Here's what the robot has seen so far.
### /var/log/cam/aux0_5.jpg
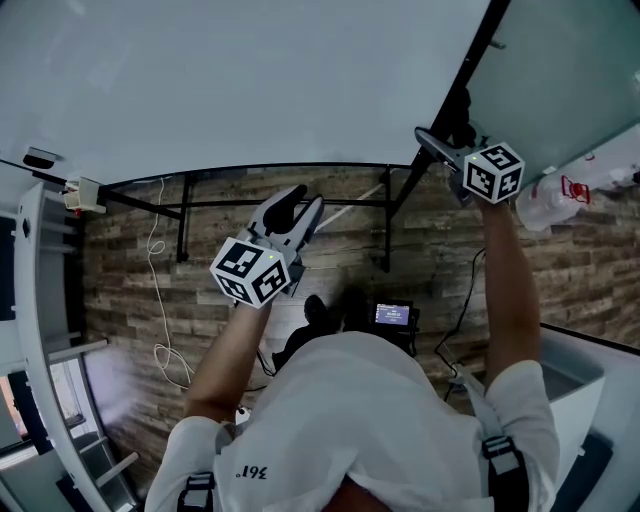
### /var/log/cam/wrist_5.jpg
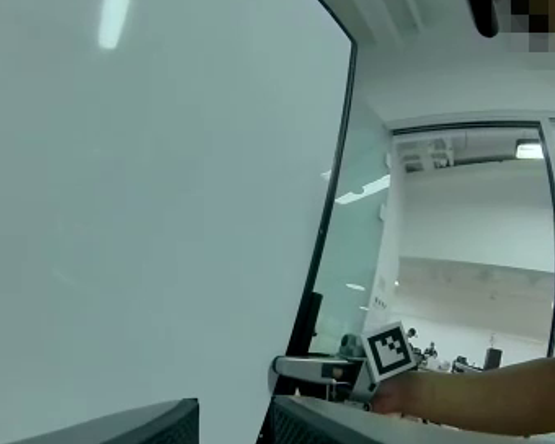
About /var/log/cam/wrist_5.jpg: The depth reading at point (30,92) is 14.1 cm.
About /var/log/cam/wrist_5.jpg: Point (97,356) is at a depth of 15.7 cm.
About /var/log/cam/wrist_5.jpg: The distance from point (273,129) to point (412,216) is 305.2 cm.
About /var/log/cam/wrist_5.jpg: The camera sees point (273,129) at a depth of 33.2 cm.
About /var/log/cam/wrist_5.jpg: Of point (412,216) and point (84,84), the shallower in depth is point (84,84).
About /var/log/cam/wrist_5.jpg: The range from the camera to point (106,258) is 17.7 cm.
